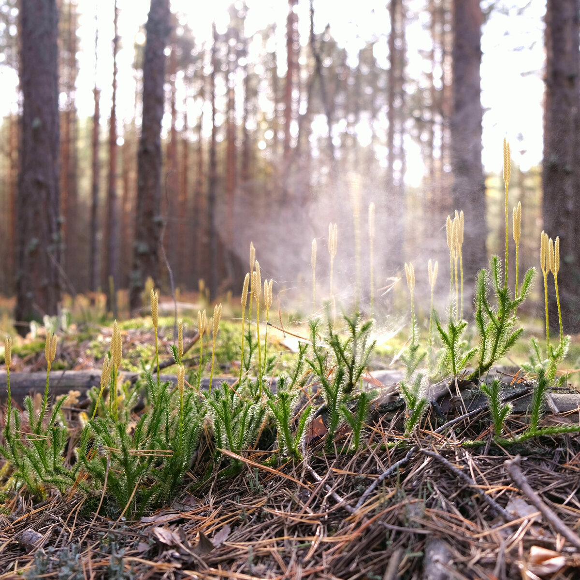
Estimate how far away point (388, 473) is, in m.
0.505
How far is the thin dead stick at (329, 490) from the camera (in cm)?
50.7
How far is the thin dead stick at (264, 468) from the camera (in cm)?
56.1
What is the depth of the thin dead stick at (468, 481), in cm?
47.7
